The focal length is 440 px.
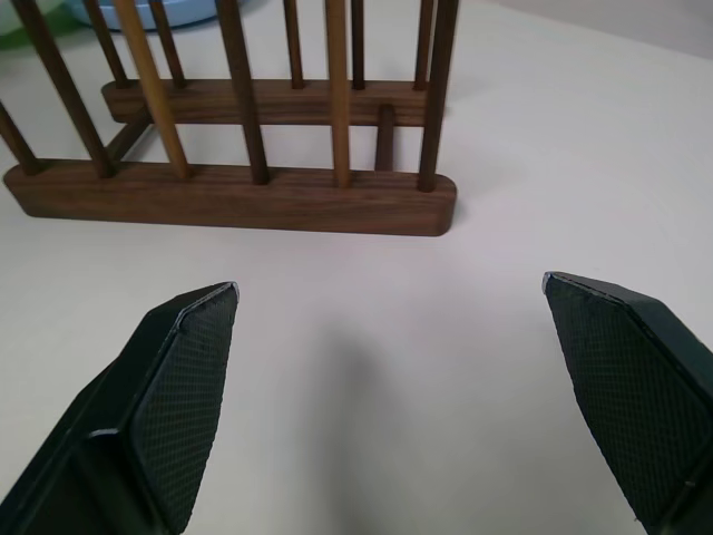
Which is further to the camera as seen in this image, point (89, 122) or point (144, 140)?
point (144, 140)

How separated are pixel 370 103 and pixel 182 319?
0.741 feet

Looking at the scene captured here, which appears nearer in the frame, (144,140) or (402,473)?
(402,473)

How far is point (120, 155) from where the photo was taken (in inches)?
9.22

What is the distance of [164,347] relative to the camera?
67 mm

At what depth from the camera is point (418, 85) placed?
0.262 metres

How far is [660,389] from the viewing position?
65 mm

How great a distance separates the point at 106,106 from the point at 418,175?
0.237m

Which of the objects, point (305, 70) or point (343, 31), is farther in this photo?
point (305, 70)

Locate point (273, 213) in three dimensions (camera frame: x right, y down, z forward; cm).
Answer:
(-3.5, -2.4, 19.8)

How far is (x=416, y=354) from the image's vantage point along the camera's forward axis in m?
0.153

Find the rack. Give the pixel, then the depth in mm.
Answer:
(234, 196), 197 mm

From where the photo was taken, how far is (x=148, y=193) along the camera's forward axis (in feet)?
0.660

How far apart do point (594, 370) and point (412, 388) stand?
72 mm

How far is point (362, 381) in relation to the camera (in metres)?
0.149

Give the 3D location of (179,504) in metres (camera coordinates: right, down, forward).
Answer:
(-0.027, 0.037, 0.067)

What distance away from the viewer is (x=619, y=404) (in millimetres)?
74

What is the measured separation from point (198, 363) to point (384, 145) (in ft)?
0.608
